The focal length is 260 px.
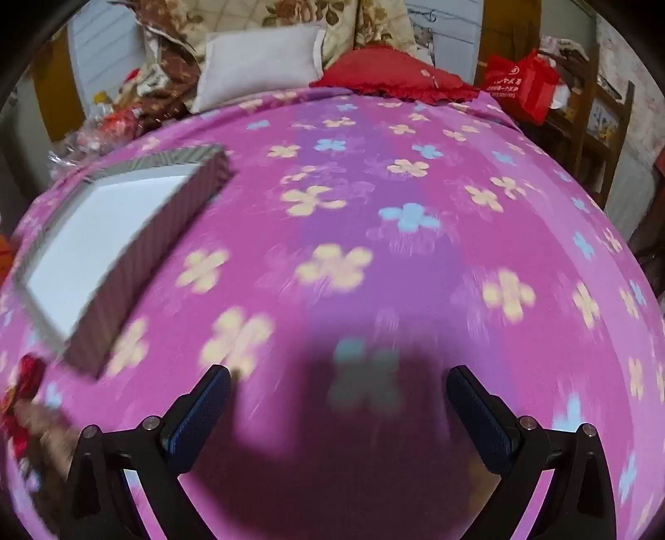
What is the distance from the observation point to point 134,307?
0.468 ft

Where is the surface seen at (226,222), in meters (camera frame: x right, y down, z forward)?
(-0.086, -0.057, 0.184)

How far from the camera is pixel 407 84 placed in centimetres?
39.1

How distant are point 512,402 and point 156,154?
0.38 metres

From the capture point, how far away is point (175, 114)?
542mm

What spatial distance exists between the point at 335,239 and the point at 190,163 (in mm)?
185

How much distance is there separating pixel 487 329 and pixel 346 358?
3.29 inches

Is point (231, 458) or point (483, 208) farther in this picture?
point (483, 208)

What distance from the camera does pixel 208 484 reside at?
87mm

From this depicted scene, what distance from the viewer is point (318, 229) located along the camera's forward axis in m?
0.17

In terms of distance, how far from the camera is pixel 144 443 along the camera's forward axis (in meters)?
0.05

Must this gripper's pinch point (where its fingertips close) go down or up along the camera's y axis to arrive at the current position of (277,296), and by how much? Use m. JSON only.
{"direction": "up", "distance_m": 0.035}

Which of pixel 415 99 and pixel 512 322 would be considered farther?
pixel 415 99

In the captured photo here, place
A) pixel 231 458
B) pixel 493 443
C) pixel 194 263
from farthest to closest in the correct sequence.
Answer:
pixel 194 263 > pixel 231 458 > pixel 493 443

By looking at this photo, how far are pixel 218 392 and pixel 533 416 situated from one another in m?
0.16

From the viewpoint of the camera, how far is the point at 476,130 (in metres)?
0.32

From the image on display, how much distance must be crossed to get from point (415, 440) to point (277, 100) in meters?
0.50

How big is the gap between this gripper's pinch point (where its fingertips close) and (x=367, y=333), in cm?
2.3

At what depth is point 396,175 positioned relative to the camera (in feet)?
0.71

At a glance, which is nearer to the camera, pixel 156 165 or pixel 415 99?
pixel 156 165

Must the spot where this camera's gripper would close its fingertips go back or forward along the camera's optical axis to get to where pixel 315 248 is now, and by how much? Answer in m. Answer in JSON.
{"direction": "forward", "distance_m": 0.036}

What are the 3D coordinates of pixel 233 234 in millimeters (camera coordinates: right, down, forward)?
(-75, -45, 177)

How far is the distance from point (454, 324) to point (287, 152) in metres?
0.24

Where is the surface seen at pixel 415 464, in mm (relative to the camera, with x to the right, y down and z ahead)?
(36, 77, 94)

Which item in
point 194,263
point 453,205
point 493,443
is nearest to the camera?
point 493,443

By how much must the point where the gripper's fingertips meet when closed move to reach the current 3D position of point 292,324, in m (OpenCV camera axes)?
(-0.023, -0.021, 0.006)

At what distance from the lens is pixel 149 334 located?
0.13 metres
